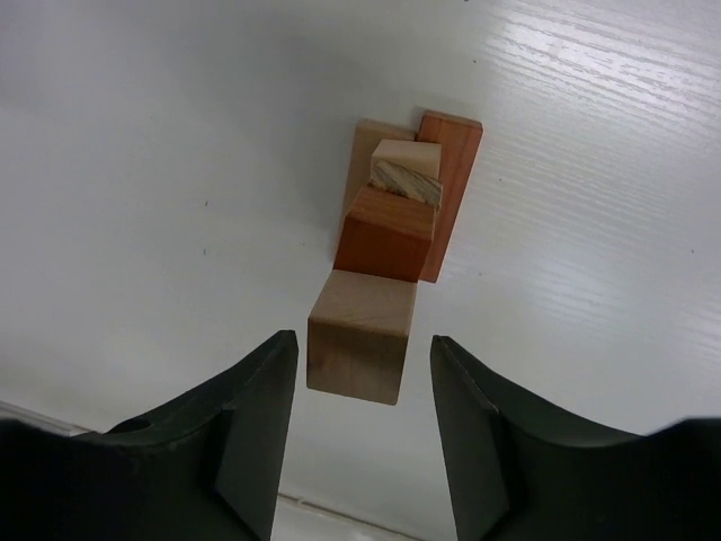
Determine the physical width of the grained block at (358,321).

2.9 cm

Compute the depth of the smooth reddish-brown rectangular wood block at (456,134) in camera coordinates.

21.2 cm

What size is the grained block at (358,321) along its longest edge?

4.1 cm

